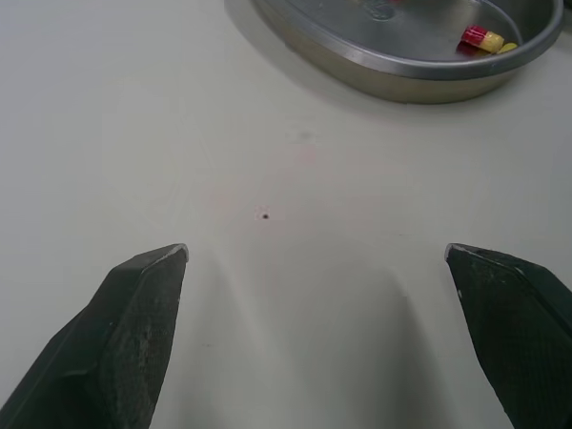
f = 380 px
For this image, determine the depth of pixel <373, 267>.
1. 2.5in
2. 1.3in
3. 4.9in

3

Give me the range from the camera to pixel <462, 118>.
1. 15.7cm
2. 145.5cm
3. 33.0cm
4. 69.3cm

1

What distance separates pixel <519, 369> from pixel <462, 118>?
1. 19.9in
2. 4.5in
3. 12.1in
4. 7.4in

2

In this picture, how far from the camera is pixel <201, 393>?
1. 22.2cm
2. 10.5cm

2

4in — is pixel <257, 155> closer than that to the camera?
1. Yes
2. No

2

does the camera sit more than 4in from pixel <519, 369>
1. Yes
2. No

2

